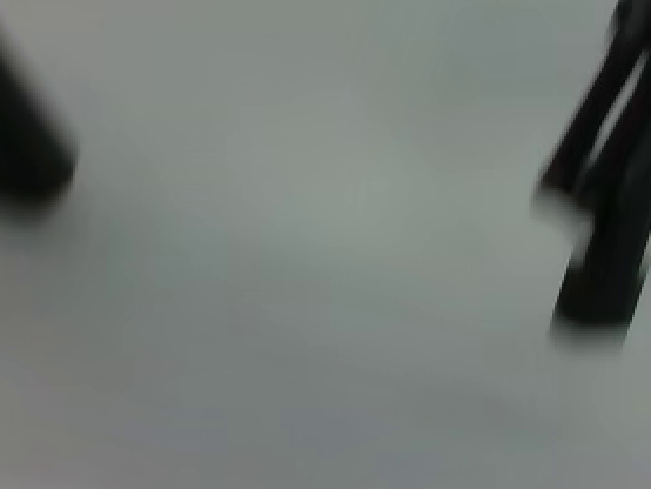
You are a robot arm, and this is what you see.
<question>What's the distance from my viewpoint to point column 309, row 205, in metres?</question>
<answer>About 0.389 metres.</answer>
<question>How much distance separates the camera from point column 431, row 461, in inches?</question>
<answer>It's about 13.7 inches away.</answer>
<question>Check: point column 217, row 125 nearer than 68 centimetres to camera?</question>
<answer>yes</answer>
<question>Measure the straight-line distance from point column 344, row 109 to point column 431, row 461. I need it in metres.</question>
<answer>It's about 0.111 metres.</answer>
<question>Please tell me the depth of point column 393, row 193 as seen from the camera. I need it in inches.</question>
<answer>15.3 inches.</answer>
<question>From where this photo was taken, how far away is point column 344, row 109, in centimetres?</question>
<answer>I'd say 40.6 centimetres.</answer>
